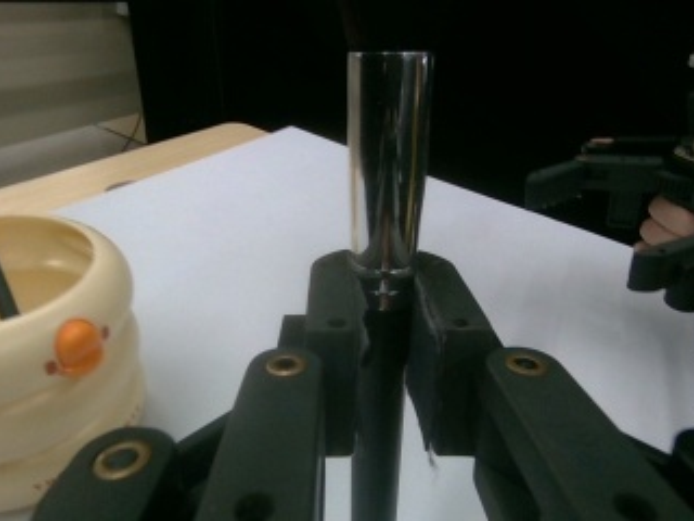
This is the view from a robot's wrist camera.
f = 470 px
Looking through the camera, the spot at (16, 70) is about 131.9cm away.
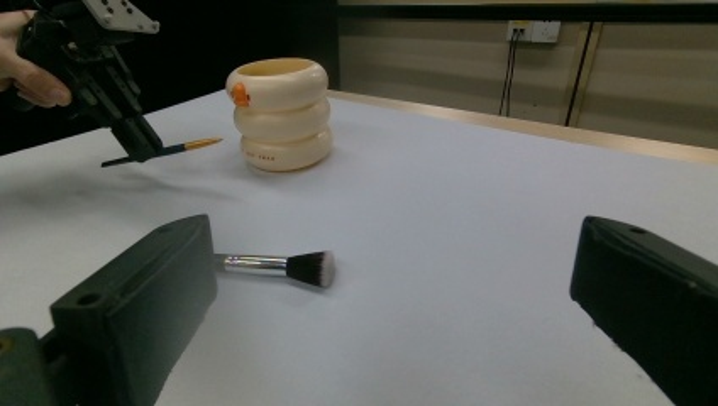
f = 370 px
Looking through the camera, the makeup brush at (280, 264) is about 25.1cm away.
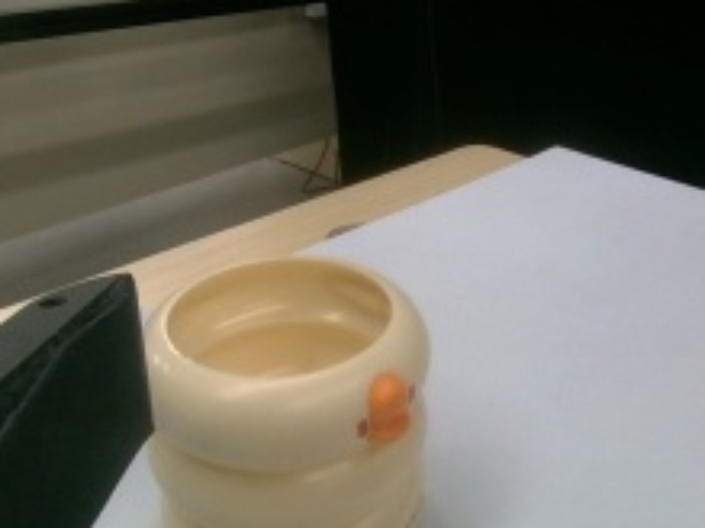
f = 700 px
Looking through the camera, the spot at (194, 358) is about 27.3cm away.
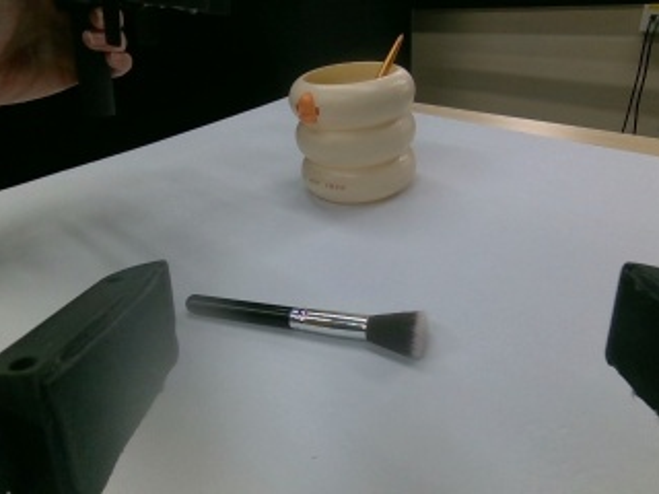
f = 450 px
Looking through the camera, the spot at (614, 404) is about 19.0cm away.
